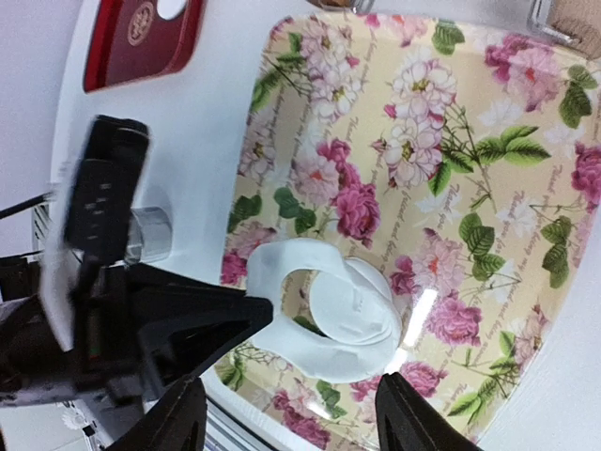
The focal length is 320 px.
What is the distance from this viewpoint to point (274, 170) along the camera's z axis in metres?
0.217

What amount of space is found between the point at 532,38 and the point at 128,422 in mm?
262

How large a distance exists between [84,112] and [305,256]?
0.435m

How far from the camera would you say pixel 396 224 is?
0.175m

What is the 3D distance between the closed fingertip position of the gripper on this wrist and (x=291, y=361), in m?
0.112

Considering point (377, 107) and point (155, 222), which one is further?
point (155, 222)

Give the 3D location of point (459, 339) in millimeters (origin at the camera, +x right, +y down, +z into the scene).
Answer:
(95, 65, 160)

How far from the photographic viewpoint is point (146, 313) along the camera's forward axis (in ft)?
0.426

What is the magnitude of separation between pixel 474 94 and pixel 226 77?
183 mm

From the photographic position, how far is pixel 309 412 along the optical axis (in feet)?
0.738

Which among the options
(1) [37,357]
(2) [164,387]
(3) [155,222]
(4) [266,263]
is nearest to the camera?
(1) [37,357]

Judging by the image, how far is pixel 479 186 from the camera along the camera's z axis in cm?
14.8

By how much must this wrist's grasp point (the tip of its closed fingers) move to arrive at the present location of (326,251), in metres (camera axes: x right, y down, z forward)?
(0.015, -0.038, 0.074)

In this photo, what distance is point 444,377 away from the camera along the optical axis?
166 mm

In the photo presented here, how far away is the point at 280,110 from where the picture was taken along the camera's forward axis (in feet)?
0.690

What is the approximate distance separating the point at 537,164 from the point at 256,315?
16.8cm

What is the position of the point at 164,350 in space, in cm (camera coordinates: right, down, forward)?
(-6.5, 6.3, 14.7)

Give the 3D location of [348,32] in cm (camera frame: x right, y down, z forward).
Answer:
(3.4, -11.9, 17.3)

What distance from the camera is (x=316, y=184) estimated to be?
0.200 metres

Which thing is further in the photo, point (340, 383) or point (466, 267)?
point (340, 383)

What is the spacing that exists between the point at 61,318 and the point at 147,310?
4.2 cm

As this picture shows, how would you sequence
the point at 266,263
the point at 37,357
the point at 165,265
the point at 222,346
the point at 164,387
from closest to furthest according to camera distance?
the point at 37,357, the point at 164,387, the point at 222,346, the point at 266,263, the point at 165,265

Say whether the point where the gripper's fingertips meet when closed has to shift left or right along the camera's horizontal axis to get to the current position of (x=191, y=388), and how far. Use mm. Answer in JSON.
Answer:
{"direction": "left", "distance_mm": 31}

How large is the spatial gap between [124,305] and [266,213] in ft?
0.395

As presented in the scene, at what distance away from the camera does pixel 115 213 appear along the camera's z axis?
0.338ft

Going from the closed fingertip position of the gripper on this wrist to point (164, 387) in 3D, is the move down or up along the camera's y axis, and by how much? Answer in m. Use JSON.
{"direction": "down", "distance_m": 0.031}
